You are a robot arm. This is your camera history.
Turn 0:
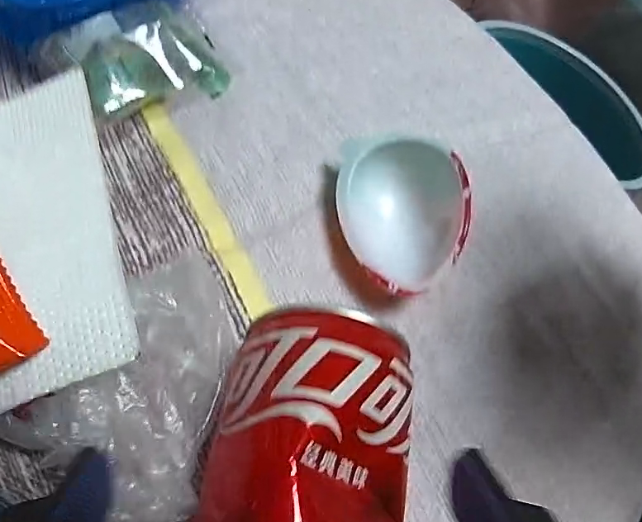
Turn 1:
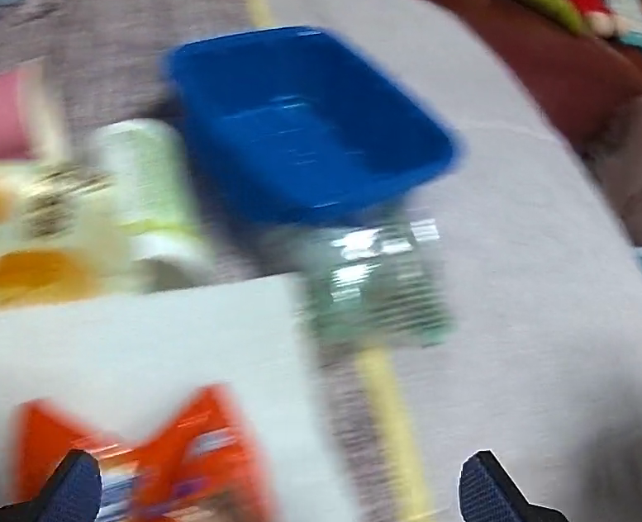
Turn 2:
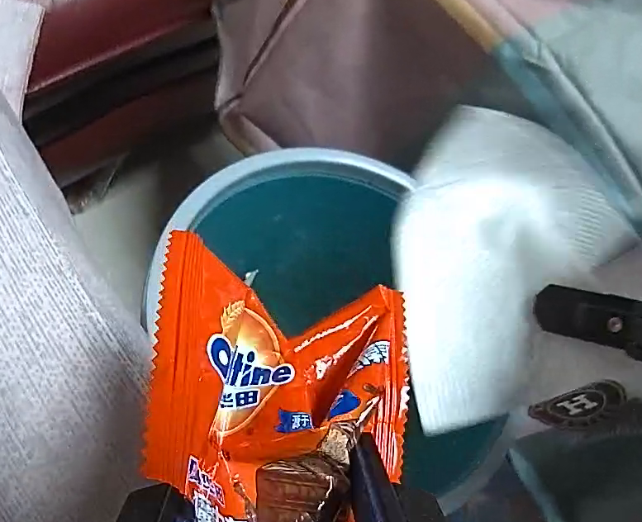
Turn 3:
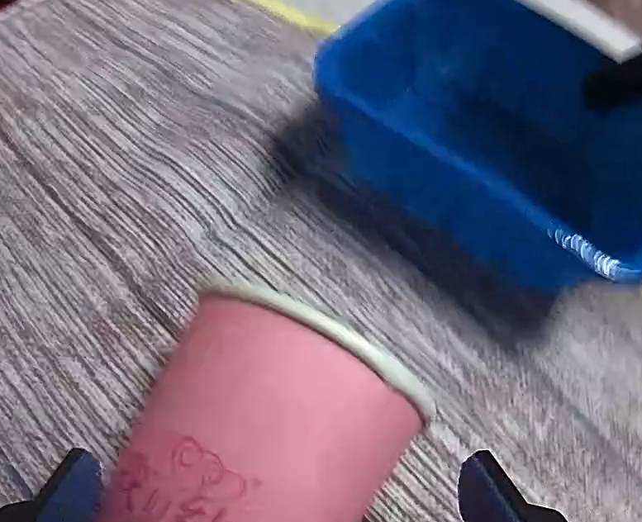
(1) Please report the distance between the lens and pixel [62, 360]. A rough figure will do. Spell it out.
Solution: sixteen centimetres
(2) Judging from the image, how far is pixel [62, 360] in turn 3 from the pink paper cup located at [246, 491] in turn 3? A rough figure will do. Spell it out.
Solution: ten centimetres
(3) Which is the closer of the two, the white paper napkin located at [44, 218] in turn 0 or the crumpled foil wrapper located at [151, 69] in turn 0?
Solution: the white paper napkin
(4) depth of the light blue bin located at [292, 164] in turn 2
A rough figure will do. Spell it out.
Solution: thirty-two centimetres
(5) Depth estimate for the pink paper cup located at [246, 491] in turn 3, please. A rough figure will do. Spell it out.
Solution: nine centimetres
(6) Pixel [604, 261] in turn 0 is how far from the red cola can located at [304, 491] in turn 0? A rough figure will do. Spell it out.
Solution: twenty-two centimetres
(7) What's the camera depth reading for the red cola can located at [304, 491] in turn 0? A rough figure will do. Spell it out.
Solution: eleven centimetres
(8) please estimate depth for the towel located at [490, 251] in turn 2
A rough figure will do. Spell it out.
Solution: twenty-one centimetres
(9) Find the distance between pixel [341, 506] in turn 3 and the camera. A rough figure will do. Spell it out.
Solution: ten centimetres
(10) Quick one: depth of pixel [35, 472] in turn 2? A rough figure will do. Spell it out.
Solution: thirteen centimetres
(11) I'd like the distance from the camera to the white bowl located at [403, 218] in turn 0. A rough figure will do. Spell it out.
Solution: twenty-two centimetres
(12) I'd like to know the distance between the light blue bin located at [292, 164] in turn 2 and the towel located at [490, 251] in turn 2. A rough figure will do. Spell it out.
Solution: fifteen centimetres
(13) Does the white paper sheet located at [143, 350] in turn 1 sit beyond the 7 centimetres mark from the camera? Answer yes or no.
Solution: yes
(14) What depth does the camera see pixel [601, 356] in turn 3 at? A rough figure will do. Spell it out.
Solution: eighteen centimetres
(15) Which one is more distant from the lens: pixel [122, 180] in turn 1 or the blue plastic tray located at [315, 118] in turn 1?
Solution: the blue plastic tray located at [315, 118] in turn 1
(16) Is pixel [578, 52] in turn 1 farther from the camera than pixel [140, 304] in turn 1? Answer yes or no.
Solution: yes
